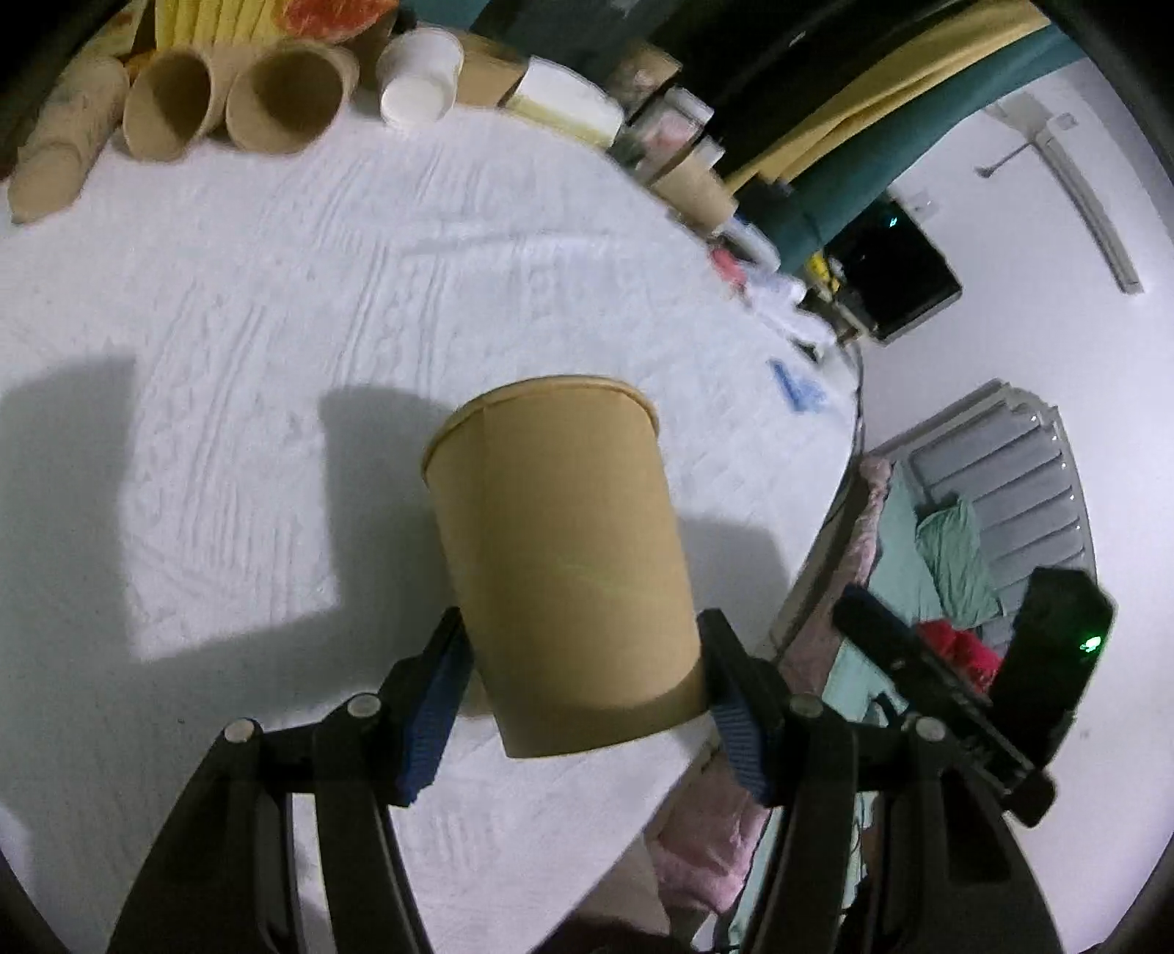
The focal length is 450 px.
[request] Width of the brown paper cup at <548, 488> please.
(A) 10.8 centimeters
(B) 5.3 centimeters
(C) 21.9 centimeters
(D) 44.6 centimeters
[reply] B
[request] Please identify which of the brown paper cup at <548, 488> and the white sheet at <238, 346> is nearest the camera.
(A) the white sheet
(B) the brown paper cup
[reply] B
